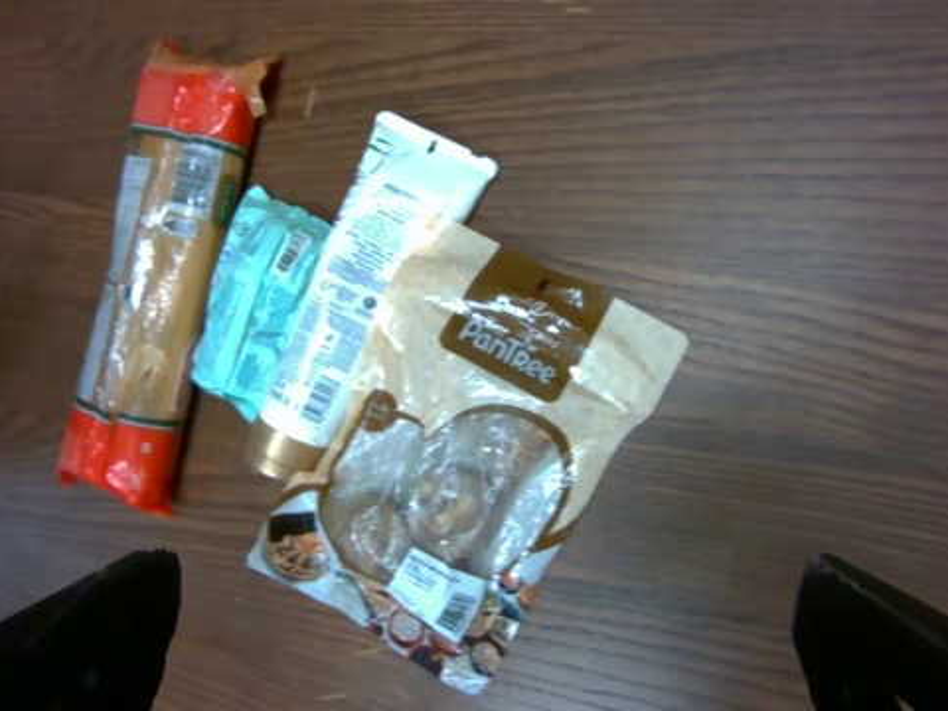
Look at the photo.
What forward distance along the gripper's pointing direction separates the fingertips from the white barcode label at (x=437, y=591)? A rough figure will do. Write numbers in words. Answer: Eighteen centimetres
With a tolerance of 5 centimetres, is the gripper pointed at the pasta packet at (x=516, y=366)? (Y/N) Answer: N
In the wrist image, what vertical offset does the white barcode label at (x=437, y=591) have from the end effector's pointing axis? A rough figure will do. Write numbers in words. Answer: Nineteen centimetres down
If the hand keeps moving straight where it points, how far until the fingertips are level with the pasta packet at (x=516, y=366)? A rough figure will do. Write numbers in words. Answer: Twenty-three centimetres
